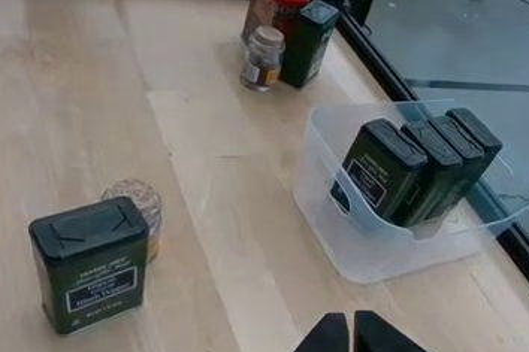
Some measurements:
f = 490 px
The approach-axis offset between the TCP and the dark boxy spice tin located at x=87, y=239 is 5.8 inches.
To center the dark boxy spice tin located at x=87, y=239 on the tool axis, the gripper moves 5.0 inches left and 1.3 inches down.
